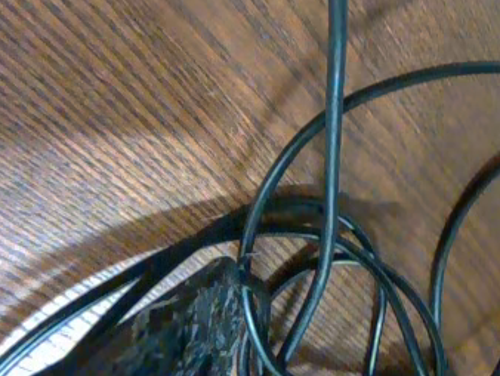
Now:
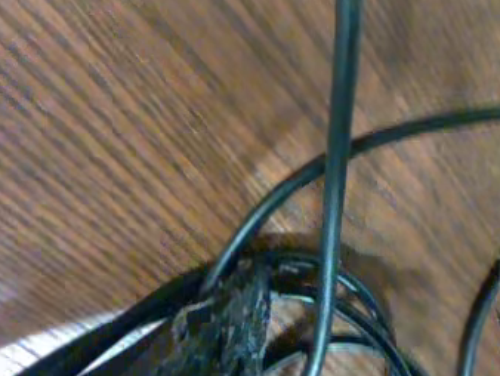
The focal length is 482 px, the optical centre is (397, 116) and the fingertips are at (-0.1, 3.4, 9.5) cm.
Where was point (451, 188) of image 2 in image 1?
[415, 137]
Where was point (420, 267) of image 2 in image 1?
[392, 202]
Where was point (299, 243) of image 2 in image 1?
[304, 192]
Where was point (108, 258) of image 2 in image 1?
[151, 192]
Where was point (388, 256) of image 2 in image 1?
[366, 195]
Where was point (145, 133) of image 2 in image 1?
[174, 95]
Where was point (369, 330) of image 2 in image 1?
[359, 256]
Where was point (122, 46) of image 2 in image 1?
[155, 28]
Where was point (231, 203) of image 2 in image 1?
[240, 149]
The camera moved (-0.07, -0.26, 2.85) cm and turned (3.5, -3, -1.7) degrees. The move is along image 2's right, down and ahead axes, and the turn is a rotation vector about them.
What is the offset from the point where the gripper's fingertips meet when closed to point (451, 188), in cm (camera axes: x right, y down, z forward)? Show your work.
Match in image 1: (415, 137)
Lens distortion: small
With the camera's turn undone = (415, 137) rotated by (-3.5, 3, 1.7) degrees = (439, 168)
Shift in y = 168 − 188 = -20 px
Pixels from centre = 168 − 116 = 52 px
Depth = (focal length × move down − pixels from centre × move ahead) / shift = (482 × (-0.26) − 52 × 2.85) / (-20) = (-125.32 − 148.2) / (-20) = -273.52 / (-20) = 13.7 cm
Right of the camera = (x − centre x) × depth / focal length = (451 − 397) × 13.7 / 482 = 1.5 cm
Down from the camera = (y − centre y) × depth / focal length = (188 − 116) × 13.7 / 482 = 2.0 cm
From the fingertips = (right, down, depth) − fingertips = (1.5, 2.0, 13.7) − (-0.1, 3.4, 9.5) = (1.6, -1.4, 4.2) cm
Between the fingers? no
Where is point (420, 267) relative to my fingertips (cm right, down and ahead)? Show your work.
Match in image 1: (392, 202)
Lens distortion: small
With the camera's turn undone = (392, 202) rotated by (-3.5, 3, 1.7) degrees = (414, 233)
Shift in y = 233 − 267 = -34 px
Pixels from centre = 233 − 116 = 117 px
Depth = (focal length × move down − pixels from centre × move ahead) / shift = (482 × (-0.26) − 117 × 2.85) / (-34) = (-125.32 − 333.45) / (-34) = -458.77 / (-34) = 13.5 cm
Right of the camera = (x − centre x) × depth / focal length = (420 − 397) × 13.5 / 482 = 0.6 cm
Down from the camera = (y − centre y) × depth / focal length = (267 − 116) × 13.5 / 482 = 4.2 cm
From the fingertips = (right, down, depth) − fingertips = (0.6, 4.2, 13.5) − (-0.1, 3.4, 9.5) = (0.7, 0.8, 4.0) cm
Between the fingers? no
